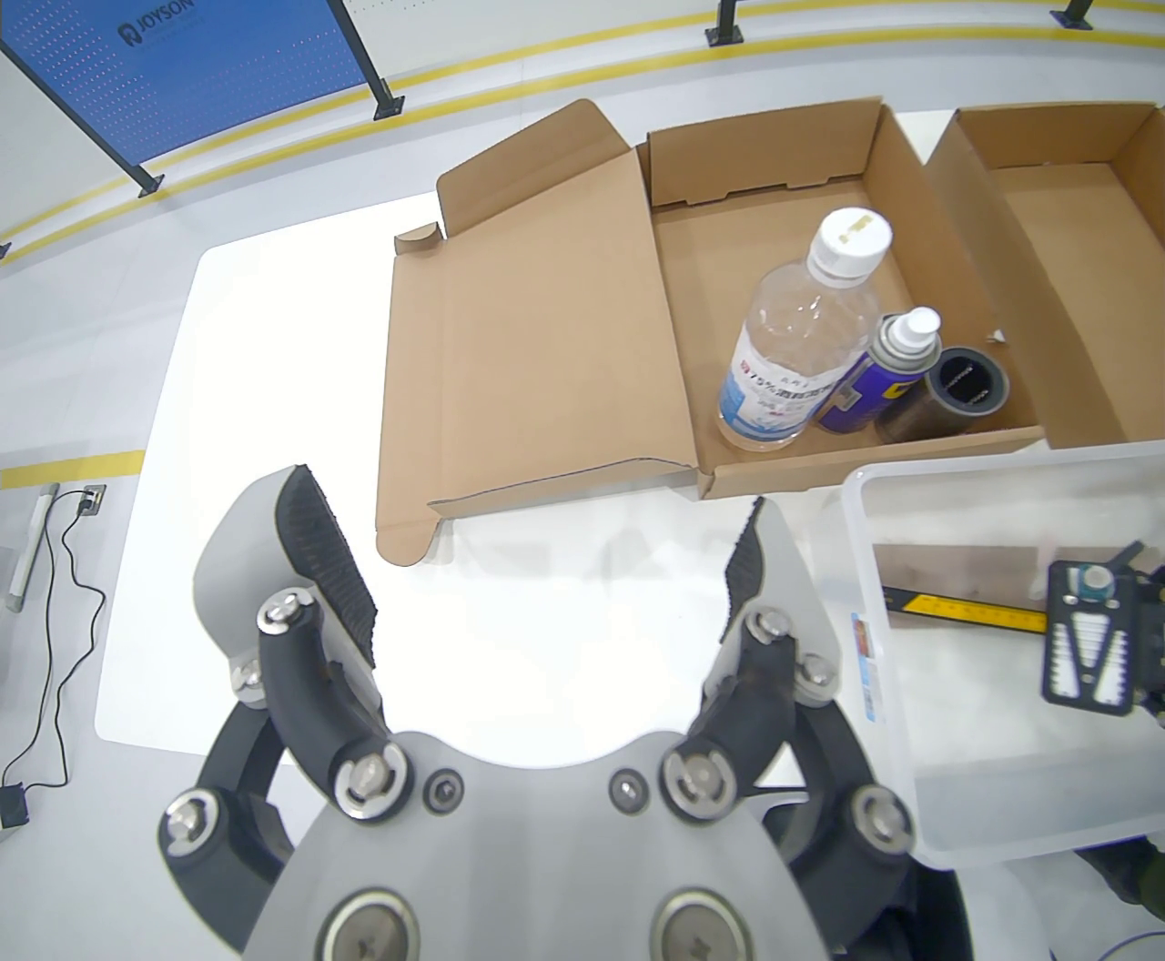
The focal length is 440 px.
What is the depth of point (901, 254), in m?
0.355
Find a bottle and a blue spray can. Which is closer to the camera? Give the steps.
Bottle: at (815, 311), depth ≈ 21.2 cm
Blue spray can: at (904, 348), depth ≈ 24.5 cm
Compare the depths: 21.2 < 24.5
Closer: bottle
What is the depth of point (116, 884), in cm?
107.7
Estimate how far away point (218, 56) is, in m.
1.606
